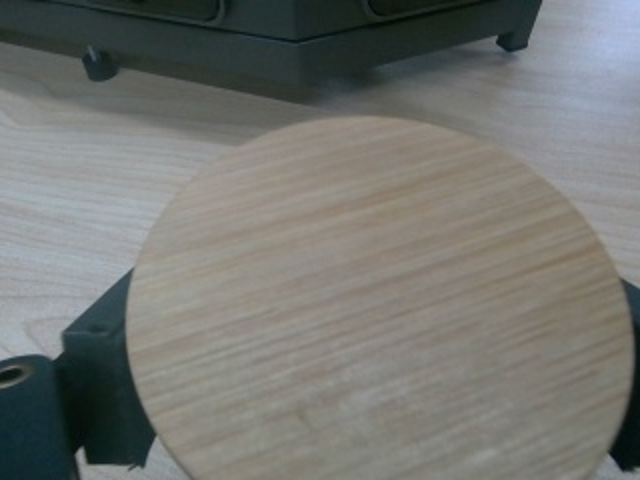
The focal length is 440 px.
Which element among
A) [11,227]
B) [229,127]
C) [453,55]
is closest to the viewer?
[11,227]

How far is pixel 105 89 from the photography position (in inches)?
8.92

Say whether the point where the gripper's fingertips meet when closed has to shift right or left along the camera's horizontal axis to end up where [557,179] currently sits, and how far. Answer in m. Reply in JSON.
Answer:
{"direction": "right", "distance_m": 0.089}

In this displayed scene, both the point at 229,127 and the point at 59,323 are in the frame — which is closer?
the point at 59,323

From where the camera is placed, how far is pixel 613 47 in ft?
0.790

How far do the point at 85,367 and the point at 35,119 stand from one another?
0.191m

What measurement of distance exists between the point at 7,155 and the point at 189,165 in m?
0.086

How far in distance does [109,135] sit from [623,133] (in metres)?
0.237

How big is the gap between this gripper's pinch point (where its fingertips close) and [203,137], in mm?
121

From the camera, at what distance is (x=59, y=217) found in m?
0.173

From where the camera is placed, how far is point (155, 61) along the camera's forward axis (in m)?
0.241

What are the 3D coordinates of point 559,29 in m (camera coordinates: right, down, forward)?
(0.141, -0.124, 0.254)

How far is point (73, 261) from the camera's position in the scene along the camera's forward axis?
0.524 feet

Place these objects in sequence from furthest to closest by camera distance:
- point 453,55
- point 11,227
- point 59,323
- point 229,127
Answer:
point 453,55 → point 229,127 → point 11,227 → point 59,323

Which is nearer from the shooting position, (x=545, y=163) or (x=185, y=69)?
(x=545, y=163)

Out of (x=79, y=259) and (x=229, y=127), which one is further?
(x=229, y=127)

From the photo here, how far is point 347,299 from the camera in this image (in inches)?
2.37

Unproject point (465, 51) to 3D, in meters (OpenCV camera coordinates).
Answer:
(0.080, -0.105, 0.240)

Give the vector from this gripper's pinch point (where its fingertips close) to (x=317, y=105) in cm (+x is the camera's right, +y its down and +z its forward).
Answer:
(-1.1, -7.3, 10.0)

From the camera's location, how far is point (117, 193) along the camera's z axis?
18.0cm

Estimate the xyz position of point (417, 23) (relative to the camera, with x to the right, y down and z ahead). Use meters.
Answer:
(0.043, -0.096, 0.191)

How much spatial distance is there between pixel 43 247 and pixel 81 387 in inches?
4.48

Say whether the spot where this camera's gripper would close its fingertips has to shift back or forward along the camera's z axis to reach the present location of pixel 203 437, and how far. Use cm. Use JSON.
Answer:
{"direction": "back", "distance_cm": 6.1}

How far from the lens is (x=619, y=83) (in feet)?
0.721

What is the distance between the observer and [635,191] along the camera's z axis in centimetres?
17.4

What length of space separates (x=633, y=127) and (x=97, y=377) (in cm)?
23.4

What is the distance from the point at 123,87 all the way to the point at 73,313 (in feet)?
0.439
